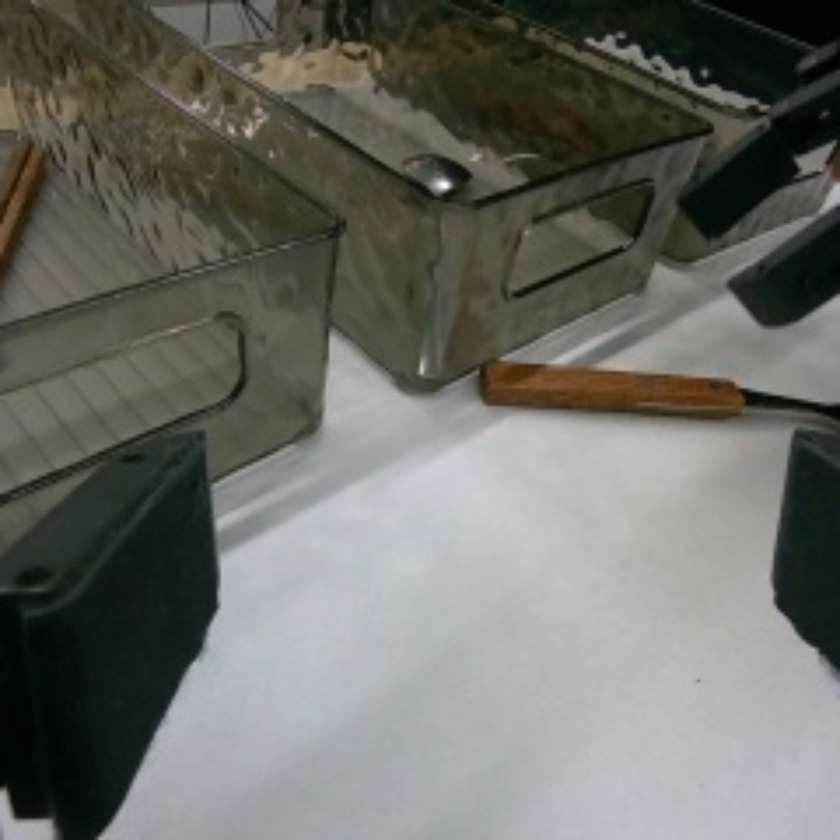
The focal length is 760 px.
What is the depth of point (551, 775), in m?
0.180
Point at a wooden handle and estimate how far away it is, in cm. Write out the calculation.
Position in the image: (544, 386)
Edge pixels: (480, 381), (742, 399)
Size in pixels = √((742 − 480)² + (399 − 381)²) = 263 px
Actual size ≈ 10.0 cm
Distance = focal length × actual size / size in pixels = 760 × 10.0 / 263 = 28.9 cm
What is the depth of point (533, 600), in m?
0.216
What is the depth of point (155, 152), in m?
0.269
